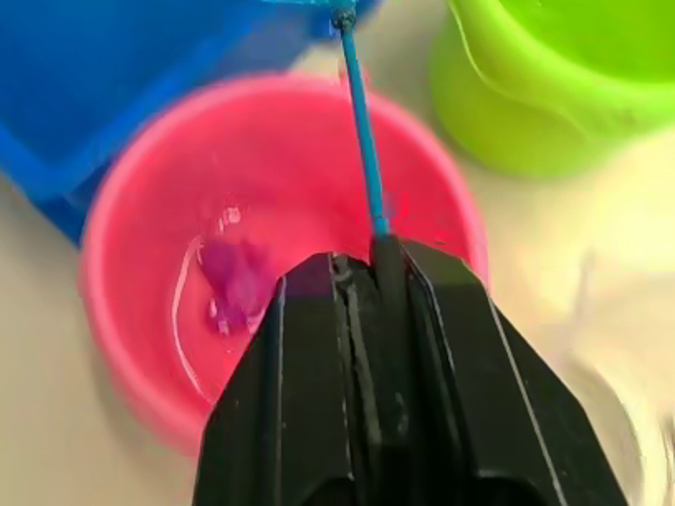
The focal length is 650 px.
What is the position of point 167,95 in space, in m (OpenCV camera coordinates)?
(-0.055, -0.051, 0.206)

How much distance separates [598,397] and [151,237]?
171 millimetres

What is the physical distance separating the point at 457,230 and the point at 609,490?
0.477 ft

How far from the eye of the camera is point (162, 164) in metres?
0.198

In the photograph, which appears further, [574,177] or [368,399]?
[574,177]

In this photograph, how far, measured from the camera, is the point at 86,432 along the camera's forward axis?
0.789ft

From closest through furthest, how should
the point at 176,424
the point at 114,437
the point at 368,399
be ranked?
the point at 368,399, the point at 176,424, the point at 114,437

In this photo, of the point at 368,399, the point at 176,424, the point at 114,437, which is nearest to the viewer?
the point at 368,399

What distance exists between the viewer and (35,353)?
24.7 cm

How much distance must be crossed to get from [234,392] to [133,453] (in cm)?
19.5

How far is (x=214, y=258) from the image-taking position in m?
0.238

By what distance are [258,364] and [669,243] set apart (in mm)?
275

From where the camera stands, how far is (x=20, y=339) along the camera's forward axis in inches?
9.77

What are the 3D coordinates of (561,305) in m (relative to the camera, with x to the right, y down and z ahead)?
(0.094, 0.022, 0.276)

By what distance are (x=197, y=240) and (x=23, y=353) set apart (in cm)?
8.1

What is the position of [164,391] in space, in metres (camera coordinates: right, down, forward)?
(-0.048, 0.038, 0.180)

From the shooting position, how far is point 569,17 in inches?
11.41

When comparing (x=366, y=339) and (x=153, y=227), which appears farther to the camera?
(x=153, y=227)

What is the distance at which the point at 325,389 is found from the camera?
2.40 inches

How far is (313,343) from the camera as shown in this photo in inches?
2.58

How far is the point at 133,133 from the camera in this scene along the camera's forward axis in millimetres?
202

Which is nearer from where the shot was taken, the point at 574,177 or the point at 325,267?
the point at 325,267

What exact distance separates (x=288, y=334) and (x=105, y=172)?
0.157 meters
